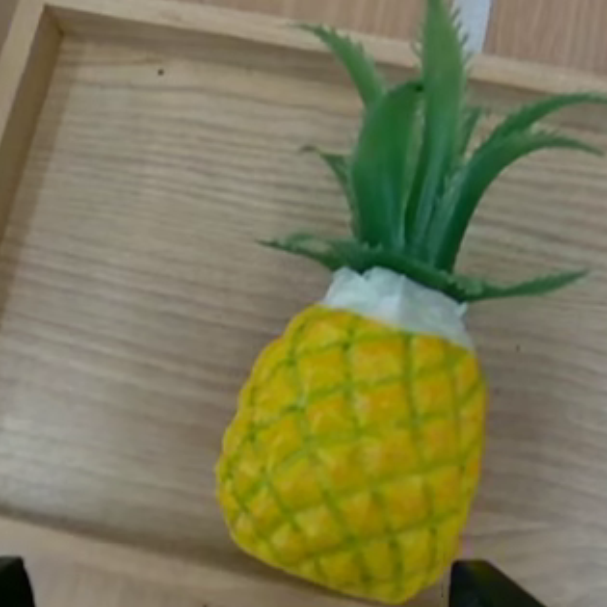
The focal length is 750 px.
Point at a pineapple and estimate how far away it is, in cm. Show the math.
Pixel: (351, 448)
Opposite edges: (353, 593), (466, 54)
Apparent size = sqrt((466 - 353)**2 + (593 - 54)**2) = 551 px
Real size ~ 11.5 cm
Distance = focal length * real size / apparent size = 750 * 11.5 / 551 = 15.7 cm
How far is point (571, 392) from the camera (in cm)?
20.5
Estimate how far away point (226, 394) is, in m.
0.209
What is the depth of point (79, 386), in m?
0.211
